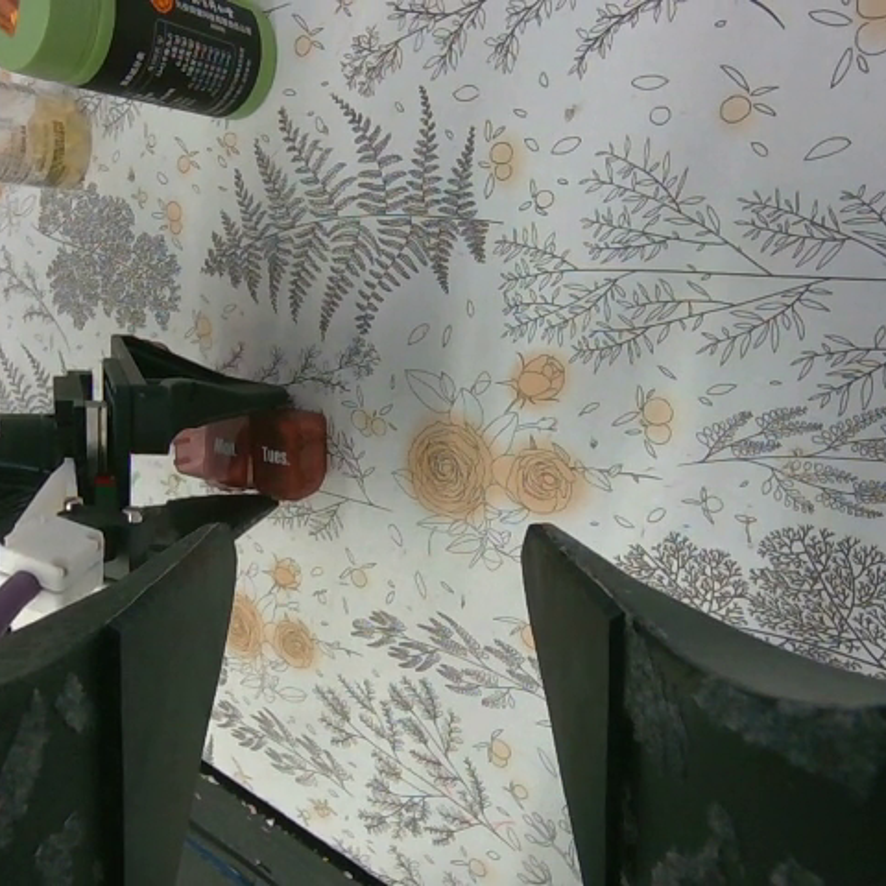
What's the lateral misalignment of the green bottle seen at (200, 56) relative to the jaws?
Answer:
6.9cm to the left.
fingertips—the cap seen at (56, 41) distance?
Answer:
21.0cm.
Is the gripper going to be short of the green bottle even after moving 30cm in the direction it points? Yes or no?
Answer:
No.
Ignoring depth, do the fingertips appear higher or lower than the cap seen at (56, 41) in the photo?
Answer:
Lower.
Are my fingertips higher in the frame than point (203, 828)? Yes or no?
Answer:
Yes.
